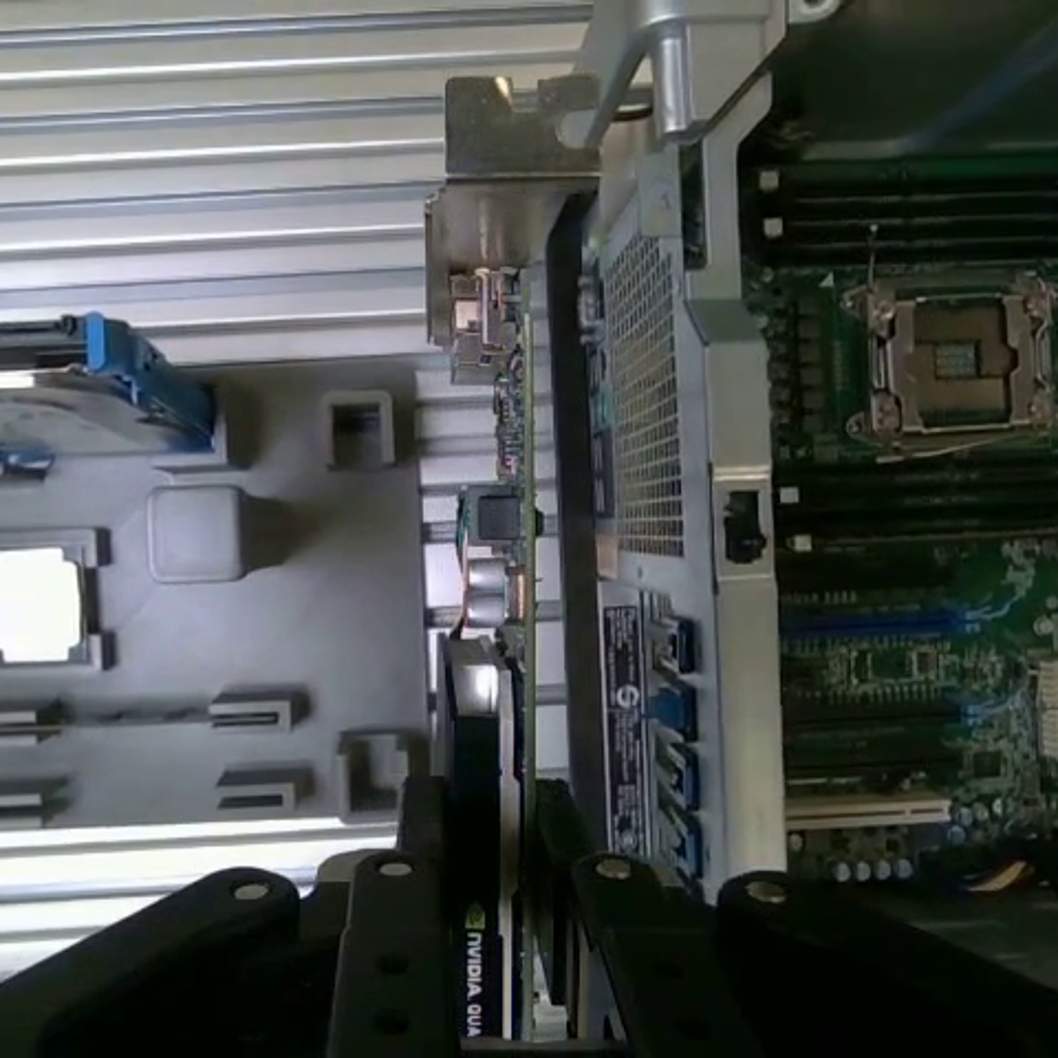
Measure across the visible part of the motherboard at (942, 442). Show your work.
True span ~ 31.7 cm
Endpoints: (933, 161), (957, 886)
Span in the image = sqrt((957 - 933)**2 + (886 - 161)**2) = 725 px
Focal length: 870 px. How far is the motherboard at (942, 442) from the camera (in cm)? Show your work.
Distance from the camera = focal length * true span / span in the image = 870 * 31.7 / 725 = 38.0 cm
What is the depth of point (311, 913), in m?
0.11
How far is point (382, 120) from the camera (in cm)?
40.2
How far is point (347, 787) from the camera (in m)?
0.36
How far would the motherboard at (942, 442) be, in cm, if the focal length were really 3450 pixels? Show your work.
Distance from the camera = focal length * true span / span in the image = 3450 * 31.7 / 725 = 150.8 cm
